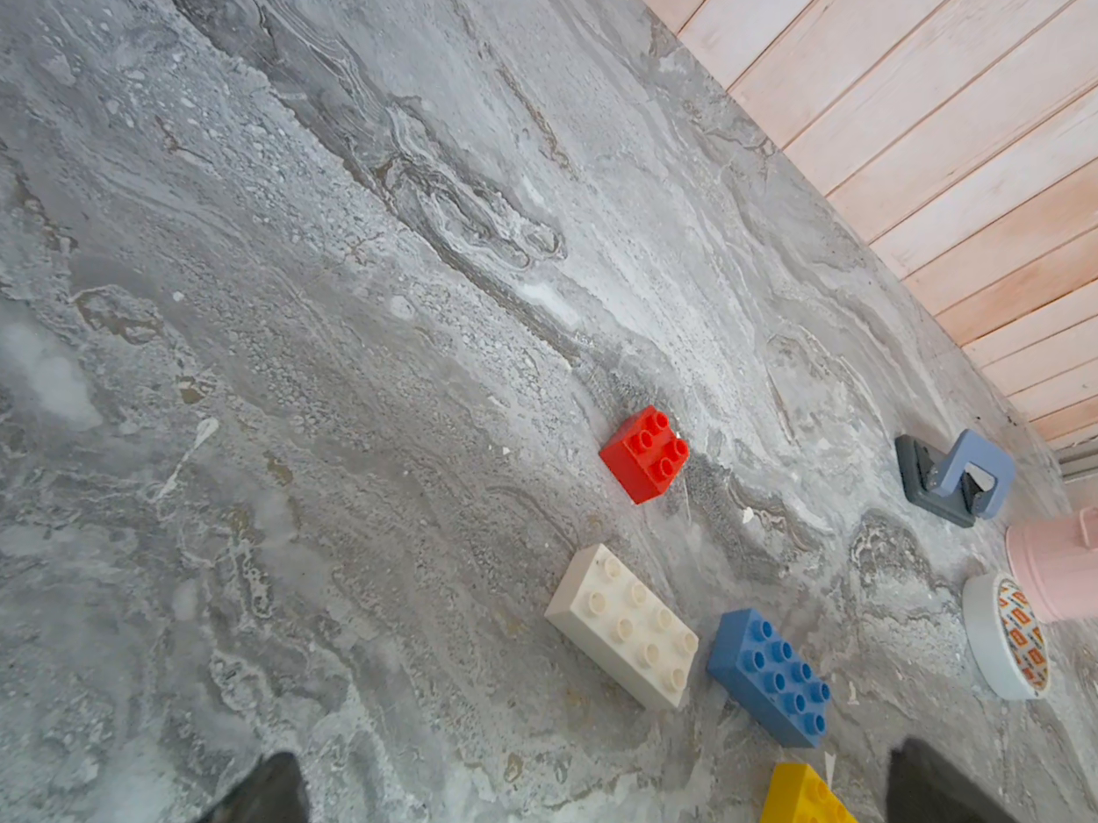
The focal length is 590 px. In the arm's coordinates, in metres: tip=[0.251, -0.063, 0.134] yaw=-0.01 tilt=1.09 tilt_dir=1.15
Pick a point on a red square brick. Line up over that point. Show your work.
Red square brick: at (645, 454)
Where the gripper would land: (358, 765)
Error right in the image ≈ 0.108 m
Error up in the image ≈ 0.122 m
Image right, in the arm's axes = (cos(yaw), sin(yaw)) = (cos(-0.01), sin(-0.01)) = (1.000, -0.010)
Image up, in the arm's axes = (-sin(yaw), cos(yaw)) = (0.010, 1.000)
Move = error right × image right + error up × image up = 0.108 × (1.000, -0.010) + 0.122 × (0.010, 1.000) = (0.109, 0.121) m
Goal = tip + move = (0.251, -0.063) + (0.109, 0.121) = (0.360, 0.058) m
Length of the move = √(0.109² + 0.121²) = 0.163 m
Lined up before moving (within 0.02 m)? 0.163 ≥ 0.02, so no
